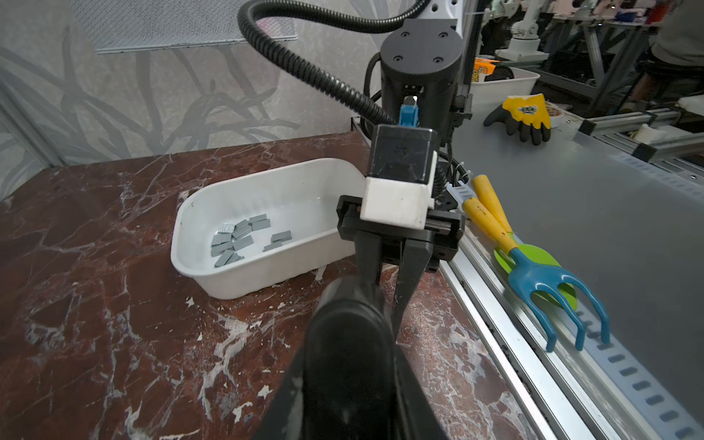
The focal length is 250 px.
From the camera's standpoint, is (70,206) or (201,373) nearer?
(201,373)

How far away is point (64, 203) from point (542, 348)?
0.748 metres

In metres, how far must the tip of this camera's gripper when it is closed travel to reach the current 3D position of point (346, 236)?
0.118

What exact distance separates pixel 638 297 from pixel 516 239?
12.9 cm

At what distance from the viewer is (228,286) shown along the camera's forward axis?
0.880 ft

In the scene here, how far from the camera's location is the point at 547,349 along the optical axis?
243 millimetres

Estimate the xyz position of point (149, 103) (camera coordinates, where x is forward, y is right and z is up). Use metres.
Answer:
(0.570, -0.466, 0.250)

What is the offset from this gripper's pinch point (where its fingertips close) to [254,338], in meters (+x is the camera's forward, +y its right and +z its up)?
(0.168, -0.101, -0.068)

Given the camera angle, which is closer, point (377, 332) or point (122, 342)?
point (377, 332)

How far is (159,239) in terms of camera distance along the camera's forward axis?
1.220 feet

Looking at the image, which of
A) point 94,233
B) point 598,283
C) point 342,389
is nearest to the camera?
point 342,389

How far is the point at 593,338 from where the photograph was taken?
251 millimetres

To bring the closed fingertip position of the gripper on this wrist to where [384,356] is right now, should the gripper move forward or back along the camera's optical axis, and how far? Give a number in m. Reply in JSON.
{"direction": "back", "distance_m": 0.024}

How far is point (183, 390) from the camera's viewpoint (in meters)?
0.229

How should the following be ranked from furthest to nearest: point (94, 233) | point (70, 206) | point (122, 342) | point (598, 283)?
point (70, 206) → point (94, 233) → point (598, 283) → point (122, 342)

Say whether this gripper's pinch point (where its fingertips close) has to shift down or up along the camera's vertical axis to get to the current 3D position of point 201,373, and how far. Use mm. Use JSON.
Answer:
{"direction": "down", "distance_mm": 89}

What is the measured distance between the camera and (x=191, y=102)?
58.8 centimetres

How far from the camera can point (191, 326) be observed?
27.3 centimetres

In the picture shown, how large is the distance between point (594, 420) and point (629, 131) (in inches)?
26.70

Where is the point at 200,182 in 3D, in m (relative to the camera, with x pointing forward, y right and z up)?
(0.482, -0.293, 0.067)

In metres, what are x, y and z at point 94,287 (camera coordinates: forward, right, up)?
(0.313, -0.327, -0.081)

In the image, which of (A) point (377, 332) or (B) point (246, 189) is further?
(B) point (246, 189)

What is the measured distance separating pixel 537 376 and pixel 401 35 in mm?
302

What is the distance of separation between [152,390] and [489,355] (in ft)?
1.069

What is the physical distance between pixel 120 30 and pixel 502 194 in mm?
699

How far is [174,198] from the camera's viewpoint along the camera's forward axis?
1.466ft

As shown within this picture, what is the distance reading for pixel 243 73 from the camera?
0.579 meters
